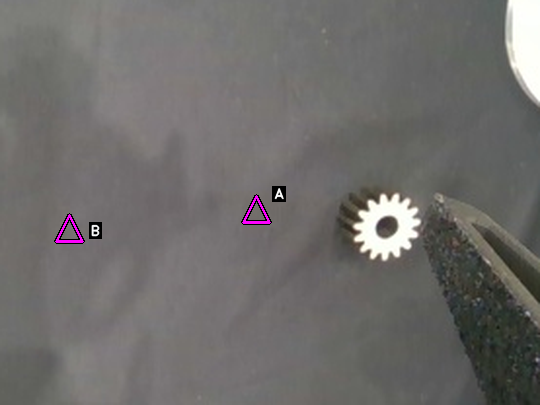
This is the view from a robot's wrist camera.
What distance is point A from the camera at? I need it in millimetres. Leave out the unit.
403

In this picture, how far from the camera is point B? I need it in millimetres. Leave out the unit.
368

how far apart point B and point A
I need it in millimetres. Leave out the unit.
117

